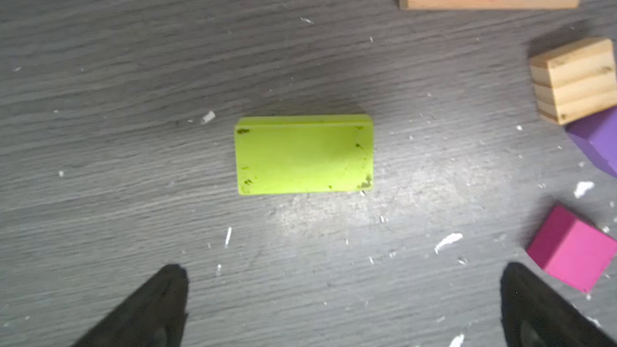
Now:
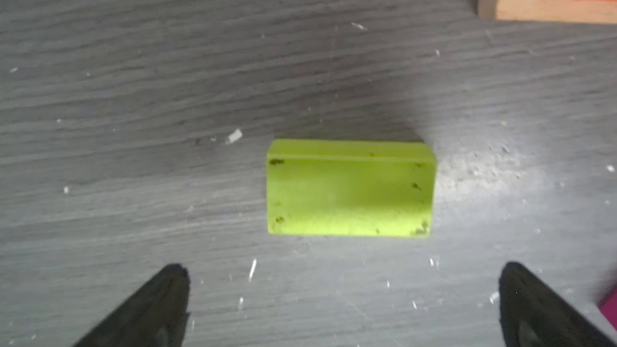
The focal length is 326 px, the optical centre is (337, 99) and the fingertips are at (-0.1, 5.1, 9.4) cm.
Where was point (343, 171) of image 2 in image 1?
[299, 136]
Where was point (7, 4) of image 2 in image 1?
[14, 13]
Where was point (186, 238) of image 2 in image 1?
[168, 211]
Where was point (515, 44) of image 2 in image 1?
[432, 29]
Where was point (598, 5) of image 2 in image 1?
out of view
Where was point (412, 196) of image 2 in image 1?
[356, 154]
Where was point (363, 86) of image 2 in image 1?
[313, 69]
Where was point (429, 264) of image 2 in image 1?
[380, 220]
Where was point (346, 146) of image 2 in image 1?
[302, 118]
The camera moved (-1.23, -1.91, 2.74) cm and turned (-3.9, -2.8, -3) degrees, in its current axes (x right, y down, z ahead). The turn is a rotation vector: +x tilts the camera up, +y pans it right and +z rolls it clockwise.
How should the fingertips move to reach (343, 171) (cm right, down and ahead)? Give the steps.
In image 1: (299, 136)
Lens distortion: small
Corrected for the turn = (299, 136) rotated by (3.9, 2.8, 3) degrees = (314, 112)
Disparity in y = 112 - 171 = -59 px
Pixels from centre = 112 - 99 = 13 px
Depth = (focal length · move down - pixels from centre · move ahead) / disparity = (326 · (-1.91) - 13 · 2.74) / (-59) = (-622.66 - 35.62) / (-59) = -658.28 / (-59) = 11.2 cm
Right of the camera ≈ 0.2 cm
Down from the camera ≈ 2.3 cm
From the fingertips = (right, down, depth) - fingertips = (0.2, 2.3, 11.2) - (-0.1, 5.1, 9.4) = (0.3, -2.8, 1.8) cm
Between the fingers? no
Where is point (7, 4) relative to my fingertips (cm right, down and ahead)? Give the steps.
In image 1: (14, 13)
Lens distortion: small
Corrected for the turn = (14, 13) rotated by (3.9, 2.8, 3) degrees = (43, -23)
Disparity in x = 43 - 7 = 36 px
Pixels from centre = 43 - 337 = -294 px
Depth = (focal length · move right - pixels from centre · move ahead) / disparity = (326 · (-1.23) - (-294) · 2.74) / 36 = (-400.98 - (-805.56)) / 36 = 404.58 / 36 = 11.2 cm
Right of the camera ≈ -11.4 cm
Down from the camera ≈ -3.1 cm
From the fingertips = (right, down, depth) - fingertips = (-11.4, -3.1, 11.2) - (-0.1, 5.1, 9.4) = (-11.3, -8.2, 1.8) cm
Between the fingers? no
